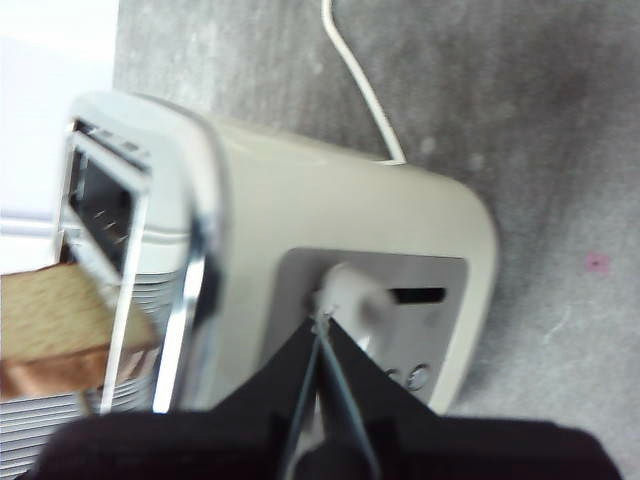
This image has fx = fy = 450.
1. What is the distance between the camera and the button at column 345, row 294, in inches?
6.5 in
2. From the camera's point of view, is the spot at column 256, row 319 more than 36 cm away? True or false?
false
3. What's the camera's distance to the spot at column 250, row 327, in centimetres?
14.9 cm
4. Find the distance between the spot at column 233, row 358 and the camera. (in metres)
0.149 m
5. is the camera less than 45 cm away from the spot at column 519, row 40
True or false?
true
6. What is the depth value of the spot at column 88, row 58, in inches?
36.8 in
